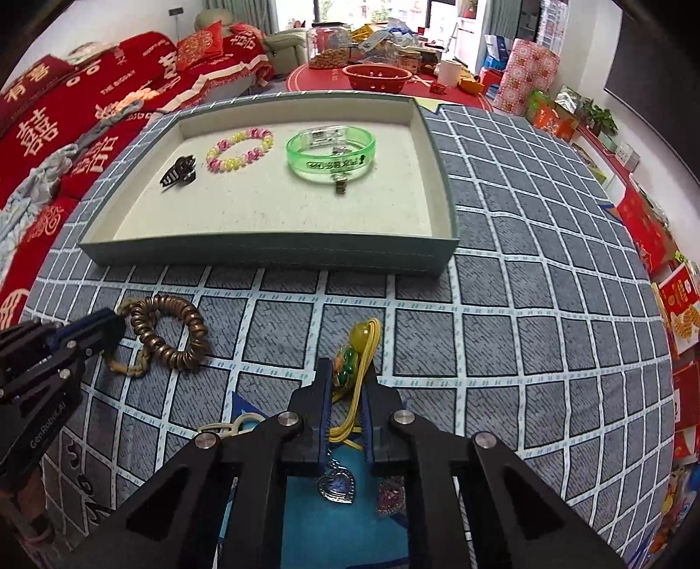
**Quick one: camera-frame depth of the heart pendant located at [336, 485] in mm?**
about 101 millimetres

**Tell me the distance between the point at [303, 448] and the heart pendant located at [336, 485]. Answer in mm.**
about 53 millimetres

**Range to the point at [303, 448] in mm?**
about 69 millimetres

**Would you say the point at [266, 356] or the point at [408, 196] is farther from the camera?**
the point at [408, 196]

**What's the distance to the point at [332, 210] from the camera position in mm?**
about 178 millimetres

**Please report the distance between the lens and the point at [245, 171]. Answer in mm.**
about 204 millimetres

